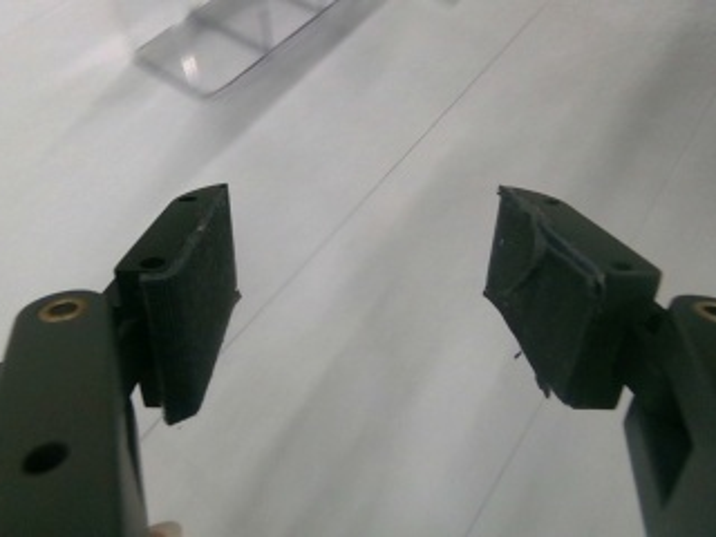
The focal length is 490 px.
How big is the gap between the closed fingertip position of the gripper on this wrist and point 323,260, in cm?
7.6

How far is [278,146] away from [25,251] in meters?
0.110

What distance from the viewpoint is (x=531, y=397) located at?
0.157 m

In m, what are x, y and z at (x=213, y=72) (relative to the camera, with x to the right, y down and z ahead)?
(-0.070, -0.095, 0.230)

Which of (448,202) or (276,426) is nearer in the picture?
(276,426)

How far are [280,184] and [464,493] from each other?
5.16 inches

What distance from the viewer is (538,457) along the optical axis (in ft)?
0.485

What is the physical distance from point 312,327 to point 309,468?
0.046 m

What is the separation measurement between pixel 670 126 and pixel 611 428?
0.458ft

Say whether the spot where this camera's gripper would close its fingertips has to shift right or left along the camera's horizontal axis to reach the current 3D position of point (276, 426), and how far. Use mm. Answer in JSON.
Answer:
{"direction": "left", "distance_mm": 25}

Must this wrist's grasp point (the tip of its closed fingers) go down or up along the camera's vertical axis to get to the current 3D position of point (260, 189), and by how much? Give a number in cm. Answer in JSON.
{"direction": "up", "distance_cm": 2.8}

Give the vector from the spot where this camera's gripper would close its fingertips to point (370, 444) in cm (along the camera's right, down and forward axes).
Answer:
(0.5, 5.9, 4.3)

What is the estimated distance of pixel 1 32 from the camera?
25.2 cm

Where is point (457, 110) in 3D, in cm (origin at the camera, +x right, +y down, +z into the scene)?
(4.4, -7.1, 22.0)

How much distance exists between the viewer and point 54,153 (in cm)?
20.8

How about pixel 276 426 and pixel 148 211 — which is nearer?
pixel 276 426

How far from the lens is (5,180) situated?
200 millimetres

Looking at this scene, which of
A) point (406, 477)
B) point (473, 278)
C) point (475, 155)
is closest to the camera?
point (406, 477)

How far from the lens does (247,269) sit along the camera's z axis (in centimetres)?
18.1

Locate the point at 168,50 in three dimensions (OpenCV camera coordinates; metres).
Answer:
(-0.096, -0.110, 0.240)

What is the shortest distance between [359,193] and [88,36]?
7.03 inches

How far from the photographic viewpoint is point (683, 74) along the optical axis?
0.233 m

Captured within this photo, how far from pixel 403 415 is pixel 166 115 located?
0.168 metres

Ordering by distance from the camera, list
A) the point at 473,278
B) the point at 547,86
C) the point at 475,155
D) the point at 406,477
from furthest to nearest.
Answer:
the point at 547,86 > the point at 475,155 > the point at 473,278 > the point at 406,477

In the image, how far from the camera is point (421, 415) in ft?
0.508

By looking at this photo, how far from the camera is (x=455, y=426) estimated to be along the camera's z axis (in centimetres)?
15.3

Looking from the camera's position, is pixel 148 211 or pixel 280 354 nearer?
pixel 280 354
